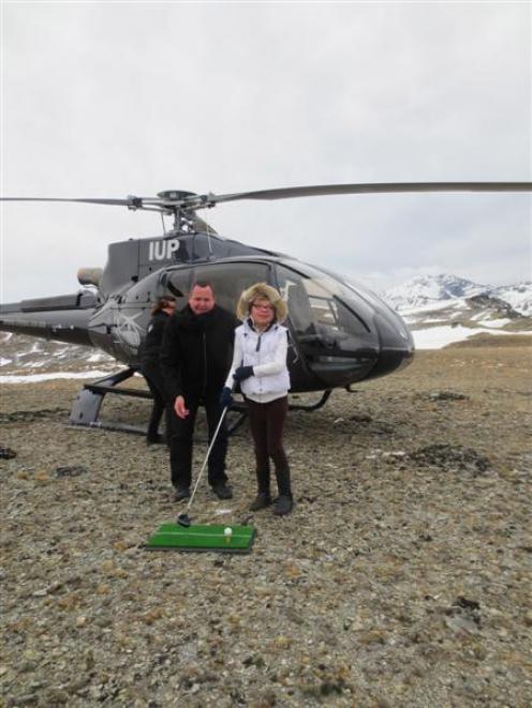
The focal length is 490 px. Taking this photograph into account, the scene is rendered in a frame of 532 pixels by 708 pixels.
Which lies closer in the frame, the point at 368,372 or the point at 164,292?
the point at 368,372

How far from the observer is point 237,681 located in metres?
2.43

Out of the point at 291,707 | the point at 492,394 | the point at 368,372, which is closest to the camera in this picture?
the point at 291,707

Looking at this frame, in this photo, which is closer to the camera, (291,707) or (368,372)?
(291,707)

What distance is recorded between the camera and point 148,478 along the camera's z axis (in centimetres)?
557

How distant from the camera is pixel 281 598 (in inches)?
123

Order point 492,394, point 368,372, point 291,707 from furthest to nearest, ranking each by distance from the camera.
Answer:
point 492,394
point 368,372
point 291,707

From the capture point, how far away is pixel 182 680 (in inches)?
96.0

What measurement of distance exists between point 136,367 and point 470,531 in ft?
19.0

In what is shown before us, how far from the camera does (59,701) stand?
91.4 inches

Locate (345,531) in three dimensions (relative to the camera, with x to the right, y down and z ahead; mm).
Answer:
(654, 1456, 4027)

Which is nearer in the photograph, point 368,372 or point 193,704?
point 193,704

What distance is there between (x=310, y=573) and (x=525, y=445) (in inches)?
169

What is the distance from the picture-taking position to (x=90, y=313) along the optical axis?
9.66m

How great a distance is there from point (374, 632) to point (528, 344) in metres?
31.5

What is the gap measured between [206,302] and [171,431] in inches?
53.5

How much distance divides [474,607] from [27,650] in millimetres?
2577

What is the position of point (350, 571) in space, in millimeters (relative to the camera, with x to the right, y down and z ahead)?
(583, 1507, 3408)

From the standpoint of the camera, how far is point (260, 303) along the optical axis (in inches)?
171

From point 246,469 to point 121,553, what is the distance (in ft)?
7.31

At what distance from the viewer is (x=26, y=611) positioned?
9.99 feet

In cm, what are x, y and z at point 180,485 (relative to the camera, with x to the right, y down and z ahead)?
(-85, 132, 493)

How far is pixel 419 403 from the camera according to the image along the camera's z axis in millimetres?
9750
